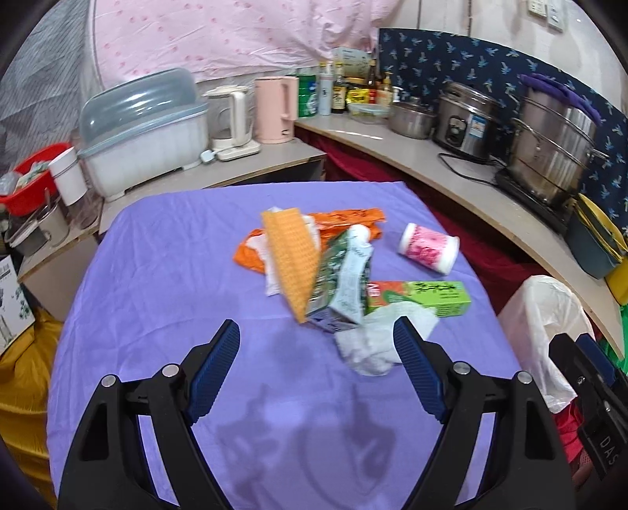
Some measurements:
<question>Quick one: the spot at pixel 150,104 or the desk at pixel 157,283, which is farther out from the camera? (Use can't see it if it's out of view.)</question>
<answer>The spot at pixel 150,104.</answer>
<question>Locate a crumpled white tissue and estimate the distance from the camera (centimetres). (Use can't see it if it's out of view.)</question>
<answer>369,345, 21.9 cm</answer>
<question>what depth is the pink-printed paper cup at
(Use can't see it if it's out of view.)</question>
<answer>Approx. 32.1 cm.</answer>
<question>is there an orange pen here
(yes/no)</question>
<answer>No.</answer>
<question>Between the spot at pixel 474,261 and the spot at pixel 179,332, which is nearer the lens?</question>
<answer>The spot at pixel 179,332.</answer>
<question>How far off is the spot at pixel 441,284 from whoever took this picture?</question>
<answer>Approx. 29.5 cm.</answer>
